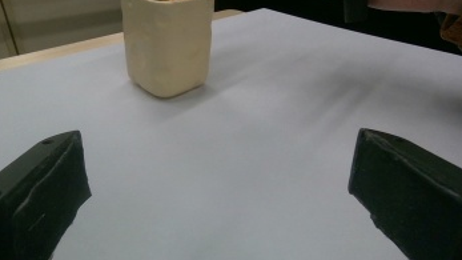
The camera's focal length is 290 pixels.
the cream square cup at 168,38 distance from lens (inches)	11.3
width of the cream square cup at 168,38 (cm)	9.5
